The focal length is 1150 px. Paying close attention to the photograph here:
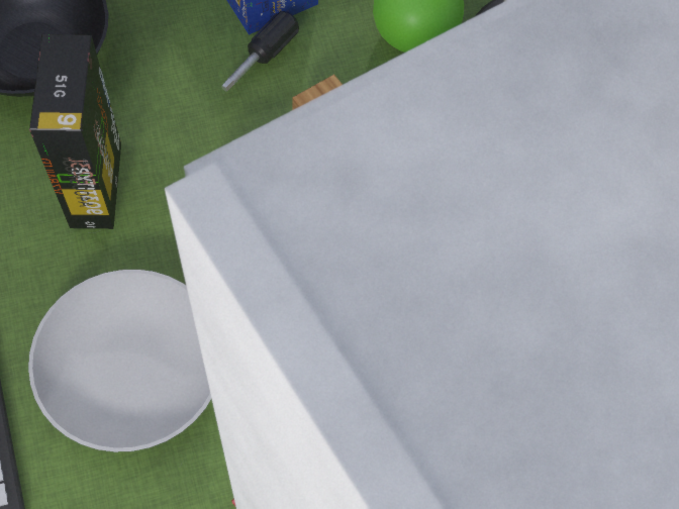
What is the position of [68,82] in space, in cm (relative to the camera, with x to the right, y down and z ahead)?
(-20.2, -12.8, 86.1)

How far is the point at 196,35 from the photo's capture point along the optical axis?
1081 mm

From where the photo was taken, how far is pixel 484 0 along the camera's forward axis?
43.65 inches

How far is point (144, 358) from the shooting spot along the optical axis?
942 millimetres

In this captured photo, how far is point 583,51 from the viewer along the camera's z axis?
0.34 meters

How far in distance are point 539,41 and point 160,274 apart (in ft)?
2.10

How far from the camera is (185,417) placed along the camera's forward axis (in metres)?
0.91

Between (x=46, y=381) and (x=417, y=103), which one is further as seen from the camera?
(x=46, y=381)

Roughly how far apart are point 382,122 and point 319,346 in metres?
0.07

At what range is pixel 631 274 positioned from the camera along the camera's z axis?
1.012 ft

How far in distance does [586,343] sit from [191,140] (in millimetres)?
770

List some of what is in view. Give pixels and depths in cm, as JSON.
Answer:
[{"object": "bowl", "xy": [11, 37], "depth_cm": 106.8}, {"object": "box", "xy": [76, 130], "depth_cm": 84.5}, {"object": "screwdriver", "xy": [267, 43], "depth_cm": 105.0}]

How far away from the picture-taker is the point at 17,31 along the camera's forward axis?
107.1cm

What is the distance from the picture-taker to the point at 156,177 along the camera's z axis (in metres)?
1.02

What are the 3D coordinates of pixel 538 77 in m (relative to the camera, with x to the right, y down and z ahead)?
(0.057, -0.051, 0.334)

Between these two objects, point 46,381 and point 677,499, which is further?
point 46,381

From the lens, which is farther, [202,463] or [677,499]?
[202,463]

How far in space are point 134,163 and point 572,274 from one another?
0.76 meters
